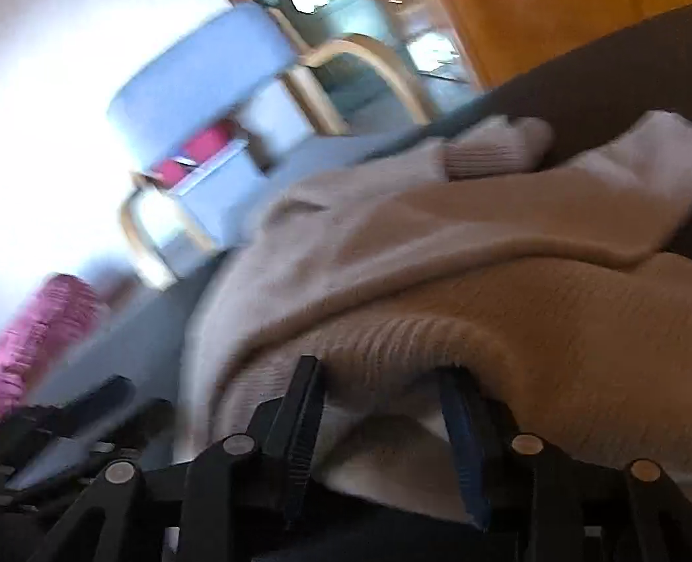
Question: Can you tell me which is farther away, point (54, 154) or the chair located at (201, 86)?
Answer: Point (54, 154)

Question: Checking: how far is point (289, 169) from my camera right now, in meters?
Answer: 0.902 m

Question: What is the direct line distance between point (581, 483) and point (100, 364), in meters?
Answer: 0.615 m

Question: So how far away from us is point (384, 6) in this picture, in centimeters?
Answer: 219.9 cm

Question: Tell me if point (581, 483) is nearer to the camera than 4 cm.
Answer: No

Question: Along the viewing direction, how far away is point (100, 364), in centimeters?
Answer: 51.4 cm

